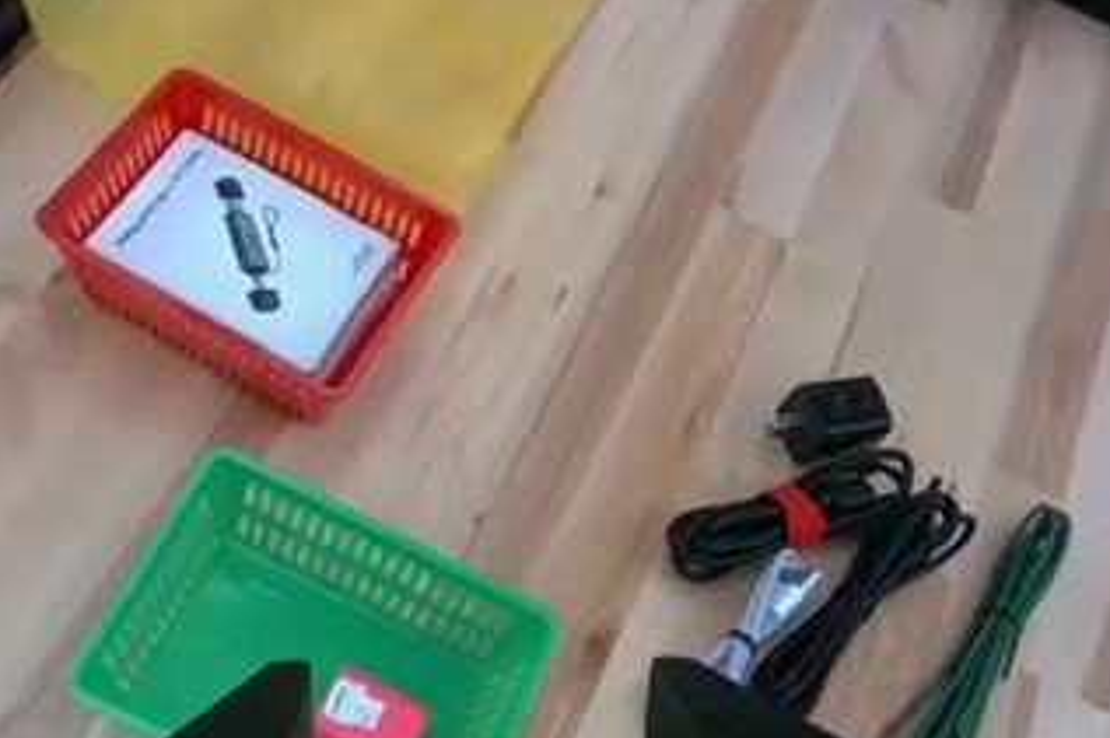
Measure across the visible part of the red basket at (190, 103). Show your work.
Actual size ~ 15.0 cm
Edges: (97, 155), (393, 327)
Size in pixels = sqrt((393 - 97)**2 + (327 - 155)**2) = 342 px
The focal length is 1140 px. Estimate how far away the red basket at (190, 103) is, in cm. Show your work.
Distance = focal length * actual size / size in pixels = 1140 * 15.0 / 342 = 50.0 cm
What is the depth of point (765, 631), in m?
0.490
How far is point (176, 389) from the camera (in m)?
0.513
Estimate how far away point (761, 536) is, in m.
0.508
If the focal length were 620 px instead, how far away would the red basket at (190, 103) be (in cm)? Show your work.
Distance = focal length * actual size / size in pixels = 620 * 15.0 / 342 = 27.2 cm
